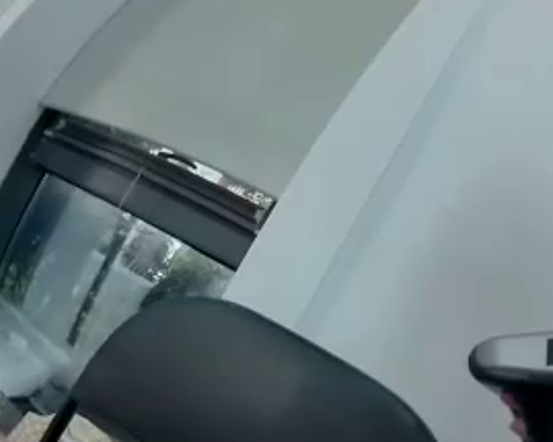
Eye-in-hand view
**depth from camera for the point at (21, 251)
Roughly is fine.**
about 82 cm

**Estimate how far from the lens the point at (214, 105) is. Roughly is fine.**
about 70 cm

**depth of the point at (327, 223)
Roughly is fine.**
about 39 cm

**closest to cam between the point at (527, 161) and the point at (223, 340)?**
the point at (223, 340)

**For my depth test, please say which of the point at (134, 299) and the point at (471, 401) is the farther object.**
the point at (134, 299)

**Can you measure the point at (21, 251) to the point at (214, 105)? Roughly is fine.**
about 71 cm

